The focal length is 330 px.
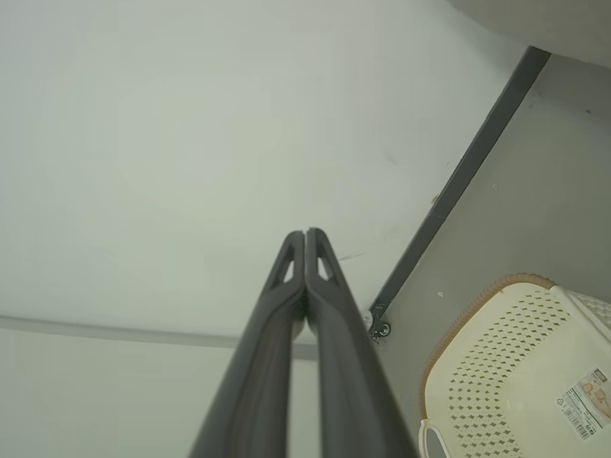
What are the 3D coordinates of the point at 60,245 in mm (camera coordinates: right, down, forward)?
(-498, 34, 644)

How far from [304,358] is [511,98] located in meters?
0.749

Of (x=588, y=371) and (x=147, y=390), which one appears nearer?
(x=588, y=371)

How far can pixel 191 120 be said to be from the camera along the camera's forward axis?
528 millimetres

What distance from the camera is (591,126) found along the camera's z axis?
0.475m

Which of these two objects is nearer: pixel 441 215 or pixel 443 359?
pixel 443 359

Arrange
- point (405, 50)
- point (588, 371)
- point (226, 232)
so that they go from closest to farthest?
1. point (588, 371)
2. point (405, 50)
3. point (226, 232)

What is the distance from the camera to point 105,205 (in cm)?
60.3

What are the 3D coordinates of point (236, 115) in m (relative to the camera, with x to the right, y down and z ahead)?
(-0.112, -0.184, 0.533)

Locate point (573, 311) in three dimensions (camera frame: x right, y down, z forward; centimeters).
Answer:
(24.7, 7.6, 31.1)

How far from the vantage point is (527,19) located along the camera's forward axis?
12.32 inches

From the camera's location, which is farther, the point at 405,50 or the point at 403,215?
the point at 403,215

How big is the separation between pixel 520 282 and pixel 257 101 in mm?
437

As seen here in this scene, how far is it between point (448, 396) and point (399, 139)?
42.7 centimetres

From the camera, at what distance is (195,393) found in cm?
76.5

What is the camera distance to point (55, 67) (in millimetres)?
450

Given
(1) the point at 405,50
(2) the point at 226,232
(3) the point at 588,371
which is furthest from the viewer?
(2) the point at 226,232

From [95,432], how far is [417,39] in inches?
36.77

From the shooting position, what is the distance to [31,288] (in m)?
0.705

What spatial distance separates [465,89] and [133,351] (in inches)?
35.47

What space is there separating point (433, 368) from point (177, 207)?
0.521 m

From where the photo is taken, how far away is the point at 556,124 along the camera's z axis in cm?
52.4

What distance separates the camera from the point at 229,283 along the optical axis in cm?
77.9
